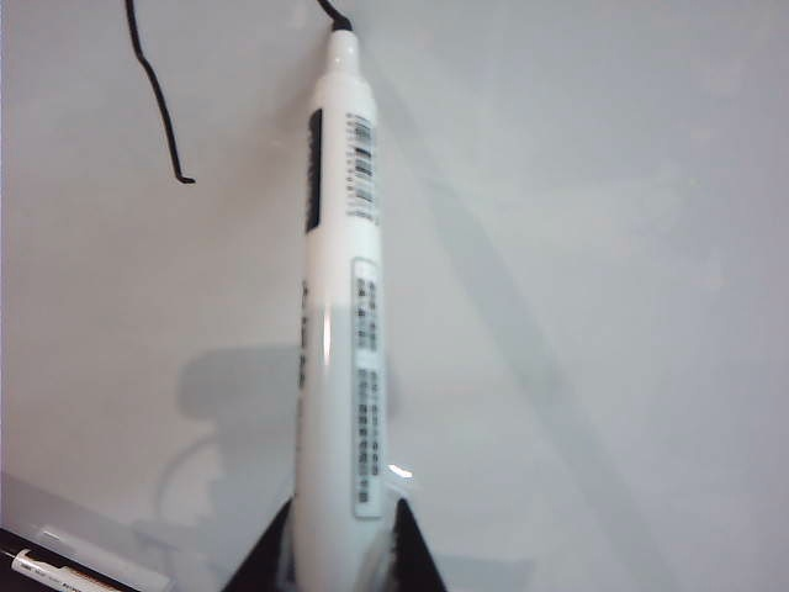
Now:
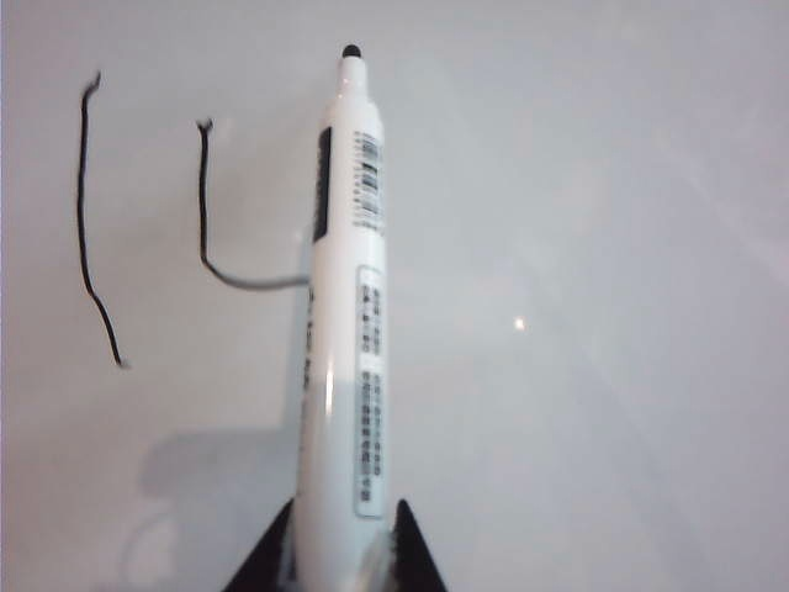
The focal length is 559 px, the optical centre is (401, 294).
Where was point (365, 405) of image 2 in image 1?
moved
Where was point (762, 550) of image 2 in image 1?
out of view
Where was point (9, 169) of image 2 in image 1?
out of view
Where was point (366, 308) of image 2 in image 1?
moved
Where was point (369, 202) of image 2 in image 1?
moved
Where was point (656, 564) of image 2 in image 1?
out of view
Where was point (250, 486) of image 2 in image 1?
hidden
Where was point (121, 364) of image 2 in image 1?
[182, 187]
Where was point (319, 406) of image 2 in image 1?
moved
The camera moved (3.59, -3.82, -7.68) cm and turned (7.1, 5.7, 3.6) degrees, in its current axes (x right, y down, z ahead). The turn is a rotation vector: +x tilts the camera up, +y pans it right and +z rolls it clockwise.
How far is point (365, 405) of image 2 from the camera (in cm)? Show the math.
In image 1: it moved, so can't triangulate
Depth ≈ 9.7 cm
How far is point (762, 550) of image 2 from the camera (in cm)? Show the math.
In image 1: out of view, so can't triangulate
Depth ≈ 22.9 cm
